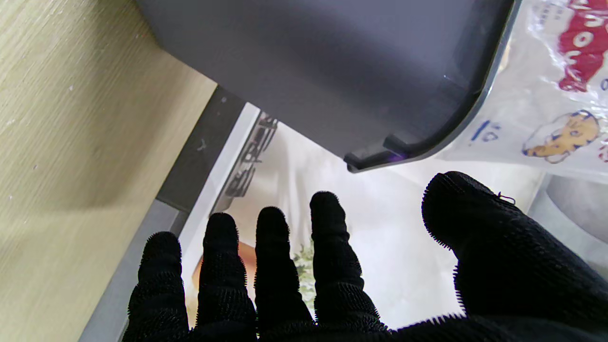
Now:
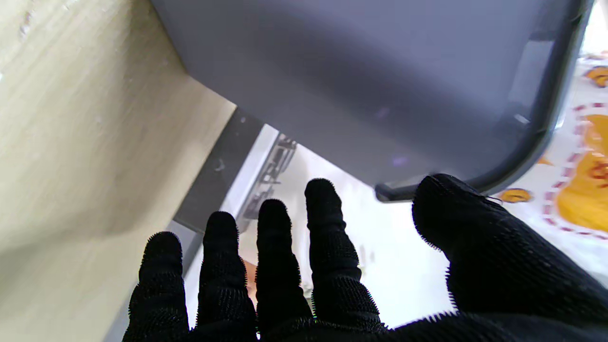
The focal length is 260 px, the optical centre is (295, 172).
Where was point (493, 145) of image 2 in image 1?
[436, 107]
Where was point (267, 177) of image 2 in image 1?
[248, 156]
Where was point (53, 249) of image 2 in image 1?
[34, 217]
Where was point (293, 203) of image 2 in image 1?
[275, 179]
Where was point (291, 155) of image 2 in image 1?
[272, 134]
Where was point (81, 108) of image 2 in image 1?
[52, 76]
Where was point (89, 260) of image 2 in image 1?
[71, 232]
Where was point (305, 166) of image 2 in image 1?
[285, 144]
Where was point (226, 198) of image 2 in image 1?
[209, 177]
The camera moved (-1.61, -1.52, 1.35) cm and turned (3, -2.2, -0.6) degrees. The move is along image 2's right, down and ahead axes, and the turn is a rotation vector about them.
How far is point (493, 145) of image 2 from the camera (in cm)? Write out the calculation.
Same point in image 1: (436, 107)
Lens distortion: small
Without the rotation = (436, 107) rotated by (-3, 2.2, 0.6) degrees = (448, 122)
Disparity in x = 448 - 493 = -45 px
Pixels from centre = 448 - 295 = 153 px
Depth = (focal length × move right - pixels from centre × move ahead) / disparity = (260 × (-1.61) - 153 × 1.35) / (-45) = (-418.6 - 206.55) / (-45) = -625.15 / (-45) = 13.9 cm
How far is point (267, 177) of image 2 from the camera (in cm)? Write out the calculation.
Same point in image 1: (248, 156)
Lens distortion: small
Without the rotation = (248, 156) rotated by (-3, 2.2, 0.6) degrees = (258, 169)
Disparity in x = 258 - 267 = -9 px, too small to triangulate
Depth by eye ≈ 49.5 cm
